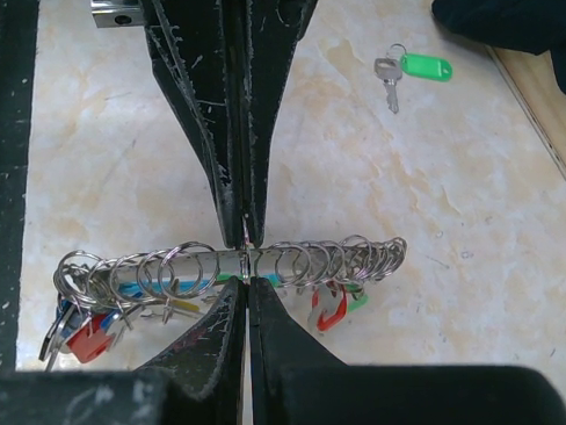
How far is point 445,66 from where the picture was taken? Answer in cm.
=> roughly 40.8 centimetres
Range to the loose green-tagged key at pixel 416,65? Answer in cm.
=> roughly 40.1 centimetres
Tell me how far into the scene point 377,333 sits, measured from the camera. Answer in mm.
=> roughly 309 millimetres
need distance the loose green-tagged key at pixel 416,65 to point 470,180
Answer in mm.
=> roughly 111 millimetres
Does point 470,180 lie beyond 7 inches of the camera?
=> yes
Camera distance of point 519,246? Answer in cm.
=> roughly 35.9 centimetres
